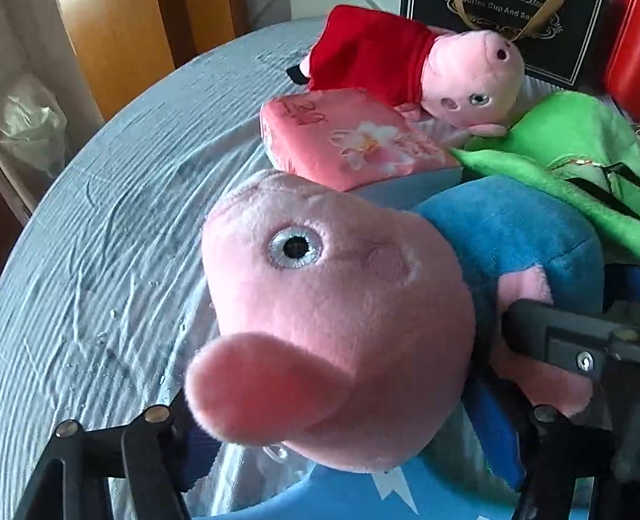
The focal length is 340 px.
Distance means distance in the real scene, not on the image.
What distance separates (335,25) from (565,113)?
0.682 ft

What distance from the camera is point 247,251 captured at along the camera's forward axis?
9.0 cm

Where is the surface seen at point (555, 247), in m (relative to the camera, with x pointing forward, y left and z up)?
(0.100, -0.084, 0.004)

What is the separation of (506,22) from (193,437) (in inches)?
19.85

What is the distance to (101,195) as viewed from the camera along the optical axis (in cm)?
25.8

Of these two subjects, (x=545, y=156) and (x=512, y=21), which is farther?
(x=512, y=21)

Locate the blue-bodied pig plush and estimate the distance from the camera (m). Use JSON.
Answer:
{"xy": [349, 326], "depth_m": 0.081}

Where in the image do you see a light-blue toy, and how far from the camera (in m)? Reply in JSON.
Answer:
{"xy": [349, 518], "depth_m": 0.120}

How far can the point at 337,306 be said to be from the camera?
8.2 centimetres

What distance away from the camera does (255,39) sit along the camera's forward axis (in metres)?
0.443

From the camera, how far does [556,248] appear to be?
100 millimetres

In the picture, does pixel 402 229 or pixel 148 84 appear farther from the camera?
pixel 148 84

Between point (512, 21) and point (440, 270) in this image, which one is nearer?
point (440, 270)

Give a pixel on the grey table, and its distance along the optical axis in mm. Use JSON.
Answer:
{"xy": [91, 238], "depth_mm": 230}

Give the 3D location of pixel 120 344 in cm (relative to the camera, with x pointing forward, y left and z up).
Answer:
(18.0, 12.6, -5.2)

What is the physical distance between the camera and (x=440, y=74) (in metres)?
0.221

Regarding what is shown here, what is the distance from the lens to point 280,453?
144 mm

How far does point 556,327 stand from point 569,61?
1.512ft

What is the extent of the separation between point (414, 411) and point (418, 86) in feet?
0.830

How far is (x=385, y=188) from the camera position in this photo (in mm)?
164
